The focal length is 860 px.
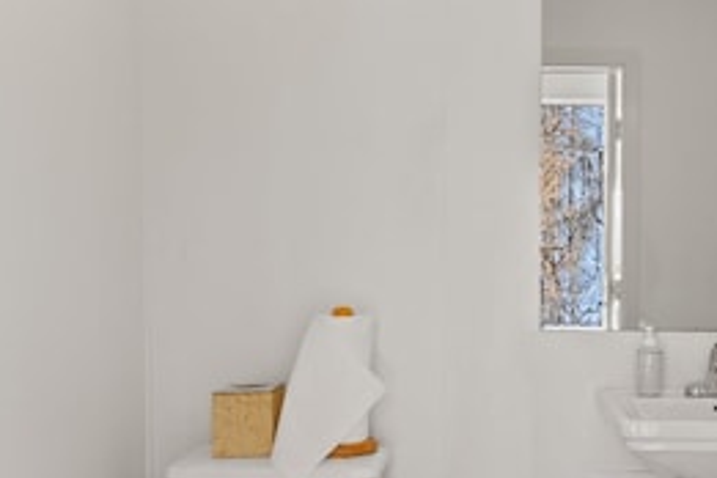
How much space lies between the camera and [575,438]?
2.06 m

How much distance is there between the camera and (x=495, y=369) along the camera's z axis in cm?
210

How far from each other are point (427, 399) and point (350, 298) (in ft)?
1.03

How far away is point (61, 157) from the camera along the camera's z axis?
6.37ft

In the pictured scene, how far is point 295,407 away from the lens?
1.98 m

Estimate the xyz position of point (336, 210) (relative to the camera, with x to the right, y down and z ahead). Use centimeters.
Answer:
(-4, -7, 218)

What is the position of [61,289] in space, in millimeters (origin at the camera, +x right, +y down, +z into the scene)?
(-573, 108, 1929)

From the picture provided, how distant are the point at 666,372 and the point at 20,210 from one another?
1.42 m

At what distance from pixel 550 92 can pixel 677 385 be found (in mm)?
791

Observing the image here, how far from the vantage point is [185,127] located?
2.26 metres

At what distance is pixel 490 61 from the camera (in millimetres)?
2111

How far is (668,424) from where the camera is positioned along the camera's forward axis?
153 centimetres

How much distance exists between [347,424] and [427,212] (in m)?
0.55

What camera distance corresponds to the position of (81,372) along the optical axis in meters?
2.00

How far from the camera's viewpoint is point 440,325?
2.13 meters

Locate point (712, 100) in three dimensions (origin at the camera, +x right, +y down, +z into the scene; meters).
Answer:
(0.86, -0.34, 1.99)

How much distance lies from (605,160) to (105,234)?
1.16 metres

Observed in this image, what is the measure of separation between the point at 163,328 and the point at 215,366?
0.52 feet
